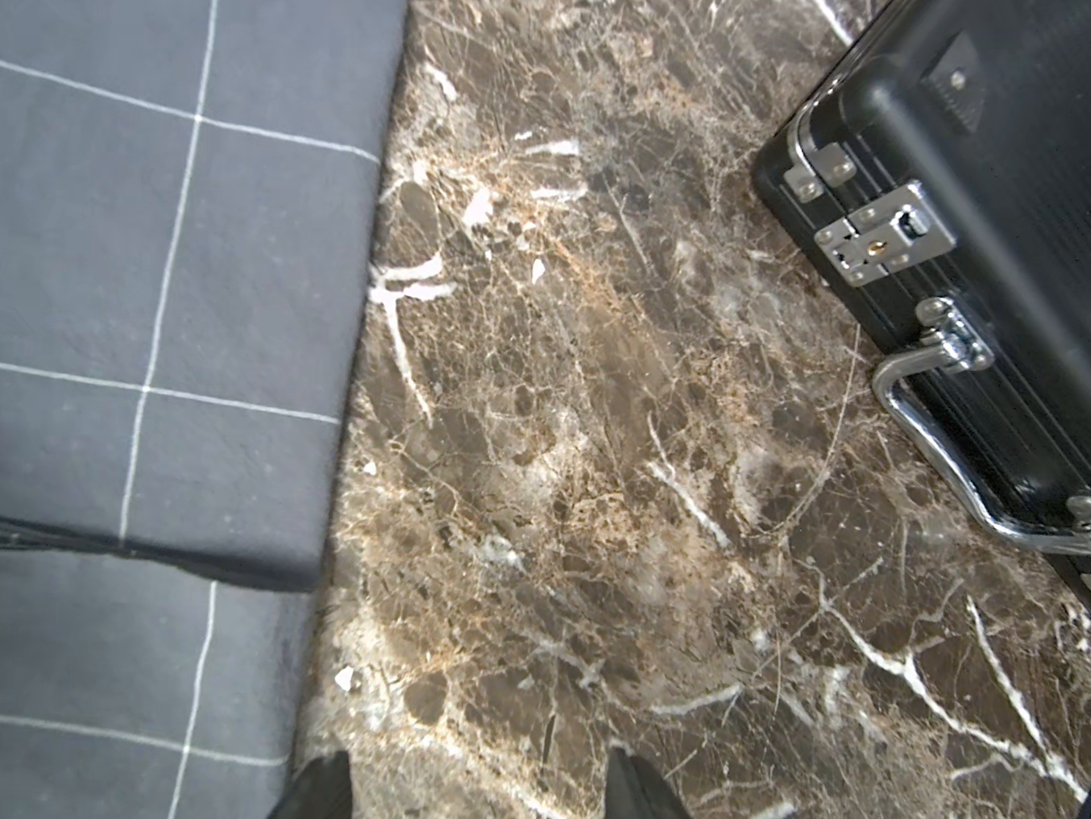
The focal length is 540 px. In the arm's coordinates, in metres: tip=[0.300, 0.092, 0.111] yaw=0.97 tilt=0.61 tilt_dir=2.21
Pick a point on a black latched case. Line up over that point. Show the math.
Black latched case: at (1007, 177)
Spot straight below the gripper: (411, 648)
Error right in the picture ≈ 0.193 m
Error up in the picture ≈ 0.153 m
Picture right, in the arm's axes = (cos(yaw), sin(yaw)) = (cos(0.97), sin(0.97)) = (0.565, 0.825)
Picture up, in the arm's axes = (-sin(yaw), cos(yaw)) = (-0.825, 0.565)
Move = error right × picture right + error up × picture up = 0.193 × (0.565, 0.825) + 0.153 × (-0.825, 0.565) = (-0.017, 0.246) m
Goal = tip + move = (0.300, 0.092) + (-0.017, 0.246) = (0.283, 0.338) m
Length of the move = √((-0.017)² + 0.246²) = 0.247 m
Already lined up (within 0.02 m)? 0.247 ≥ 0.02, so no
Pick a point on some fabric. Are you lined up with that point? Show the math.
Fabric: at (40, 180)
Spot straight below the gripper: (411, 648)
Error right in the picture ≈ -0.122 m
Error up in the picture ≈ 0.141 m
Picture right, in the arm's axes = (cos(yaw), sin(yaw)) = (cos(0.97), sin(0.97)) = (0.565, 0.825)
Picture up, in the arm's axes = (-sin(yaw), cos(yaw)) = (-0.825, 0.565)
Move = error right × picture right + error up × picture up = -0.122 × (0.565, 0.825) + 0.141 × (-0.825, 0.565) = (-0.185, -0.021) m
Goal = tip + move = (0.300, 0.092) + (-0.185, -0.021) = (0.115, 0.071) m
Length of the move = √((-0.185)² + (-0.021)²) = 0.186 m
Lined up (within 0.02 m)? 0.186 ≥ 0.02, so no
